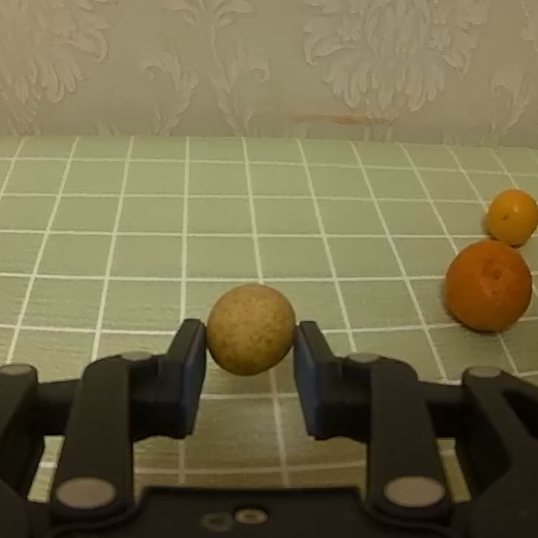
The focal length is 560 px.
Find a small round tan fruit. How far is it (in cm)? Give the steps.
Location: (251, 322)
Edges: (251, 284), (251, 375)
Apparent size = 375 - 284 = 91 px
Actual size ≈ 2.4 cm
Depth = focal length · actual size / apparent size = 560 · 2.4 / 91 = 14.8 cm
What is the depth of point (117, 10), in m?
0.350
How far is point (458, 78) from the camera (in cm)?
40.0
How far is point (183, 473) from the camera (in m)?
0.183
